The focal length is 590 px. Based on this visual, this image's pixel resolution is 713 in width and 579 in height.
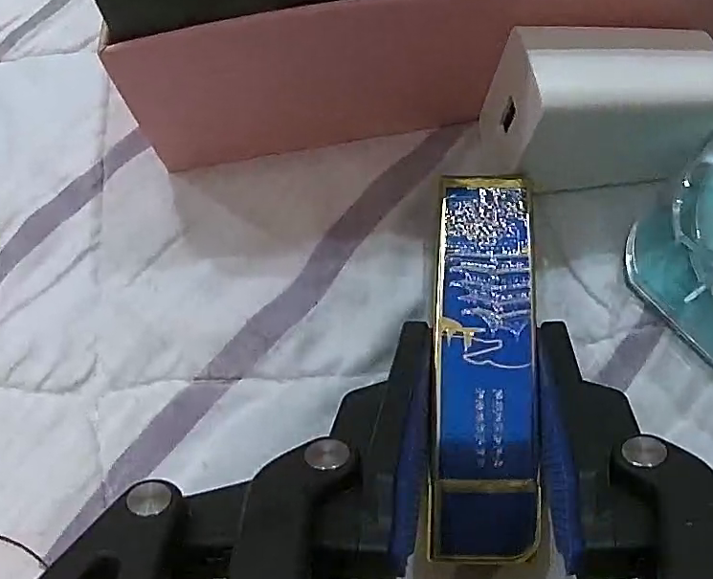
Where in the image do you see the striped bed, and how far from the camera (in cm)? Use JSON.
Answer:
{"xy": [13, 230], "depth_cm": 13.2}

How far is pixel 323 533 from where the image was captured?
7.3 centimetres

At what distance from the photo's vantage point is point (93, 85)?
0.145 metres

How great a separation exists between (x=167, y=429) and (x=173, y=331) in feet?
0.068

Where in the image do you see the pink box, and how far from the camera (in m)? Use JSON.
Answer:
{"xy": [320, 77], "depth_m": 0.113}

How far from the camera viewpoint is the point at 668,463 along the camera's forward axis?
72 mm

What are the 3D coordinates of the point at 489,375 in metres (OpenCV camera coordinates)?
(0.024, 0.016, 0.107)

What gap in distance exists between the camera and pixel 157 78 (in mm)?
106

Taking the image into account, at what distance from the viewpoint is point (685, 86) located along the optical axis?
0.327ft

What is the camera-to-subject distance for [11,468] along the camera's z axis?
114 mm

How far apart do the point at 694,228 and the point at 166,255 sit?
0.115 metres

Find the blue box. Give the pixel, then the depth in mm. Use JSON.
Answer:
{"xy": [484, 325], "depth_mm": 110}

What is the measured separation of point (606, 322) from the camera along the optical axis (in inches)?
4.73

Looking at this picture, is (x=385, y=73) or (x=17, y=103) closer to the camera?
(x=385, y=73)

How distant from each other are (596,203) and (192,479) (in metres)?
0.109

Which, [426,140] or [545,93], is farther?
[426,140]

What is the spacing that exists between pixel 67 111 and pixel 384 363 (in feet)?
0.351

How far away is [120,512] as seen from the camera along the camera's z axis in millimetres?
73

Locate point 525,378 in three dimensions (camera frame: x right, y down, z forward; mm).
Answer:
(31, 17, 106)

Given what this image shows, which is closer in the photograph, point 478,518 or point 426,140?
point 478,518
